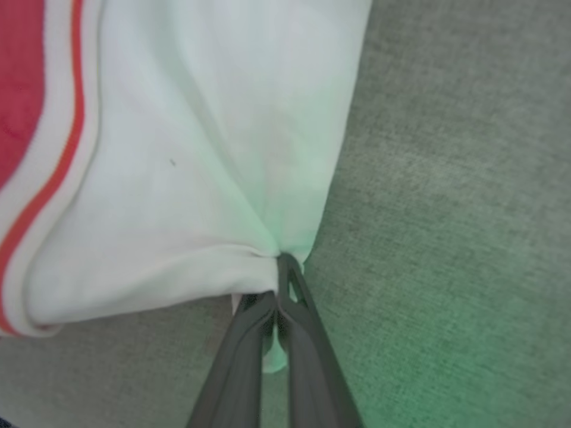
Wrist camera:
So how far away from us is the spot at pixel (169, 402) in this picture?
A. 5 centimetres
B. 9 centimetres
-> B
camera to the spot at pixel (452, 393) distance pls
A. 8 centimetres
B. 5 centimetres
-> A
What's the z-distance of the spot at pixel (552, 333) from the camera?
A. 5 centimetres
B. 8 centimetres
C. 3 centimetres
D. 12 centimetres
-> B
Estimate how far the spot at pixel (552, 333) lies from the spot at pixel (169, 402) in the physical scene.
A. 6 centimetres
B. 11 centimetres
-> B
